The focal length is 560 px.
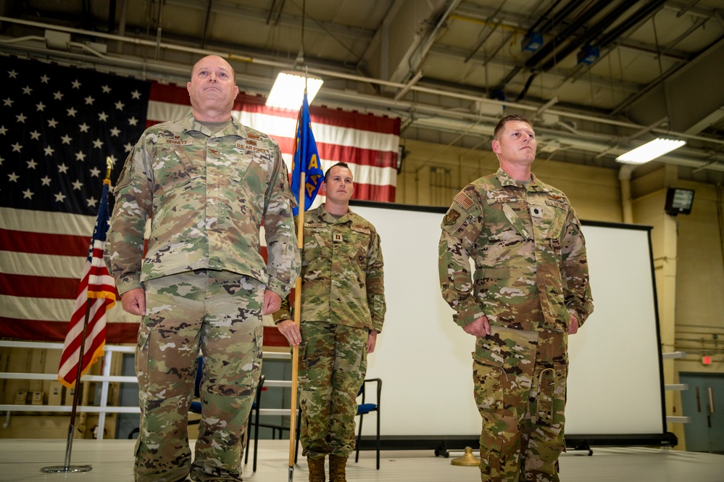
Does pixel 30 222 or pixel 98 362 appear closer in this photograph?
pixel 30 222

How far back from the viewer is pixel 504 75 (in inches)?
354

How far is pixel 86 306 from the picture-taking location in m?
3.79

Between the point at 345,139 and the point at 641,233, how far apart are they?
381cm

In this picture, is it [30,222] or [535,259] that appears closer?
[535,259]

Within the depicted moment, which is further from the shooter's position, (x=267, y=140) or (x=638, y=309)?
(x=638, y=309)

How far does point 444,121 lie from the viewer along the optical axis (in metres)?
8.14

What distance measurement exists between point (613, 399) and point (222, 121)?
4.88 meters

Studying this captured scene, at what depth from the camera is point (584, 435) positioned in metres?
5.20

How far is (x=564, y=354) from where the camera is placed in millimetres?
2227

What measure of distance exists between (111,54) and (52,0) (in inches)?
57.1

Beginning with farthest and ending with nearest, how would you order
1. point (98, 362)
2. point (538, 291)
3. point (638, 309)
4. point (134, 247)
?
point (98, 362)
point (638, 309)
point (538, 291)
point (134, 247)

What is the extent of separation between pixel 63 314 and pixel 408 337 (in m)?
3.81

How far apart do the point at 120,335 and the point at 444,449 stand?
12.4 ft

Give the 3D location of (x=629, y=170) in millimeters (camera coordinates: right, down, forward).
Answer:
(4940, -1299, 10266)

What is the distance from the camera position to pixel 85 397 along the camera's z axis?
281 inches

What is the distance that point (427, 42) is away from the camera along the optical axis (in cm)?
683

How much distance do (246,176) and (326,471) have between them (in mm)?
2352

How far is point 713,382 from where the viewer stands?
9602 millimetres

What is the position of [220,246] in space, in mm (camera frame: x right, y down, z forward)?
(-462, 19, 1815)

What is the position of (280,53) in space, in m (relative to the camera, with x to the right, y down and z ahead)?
(-1.25, -2.88, 8.53)

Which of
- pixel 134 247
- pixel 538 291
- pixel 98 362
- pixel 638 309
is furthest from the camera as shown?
pixel 98 362

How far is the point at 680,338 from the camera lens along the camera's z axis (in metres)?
9.43
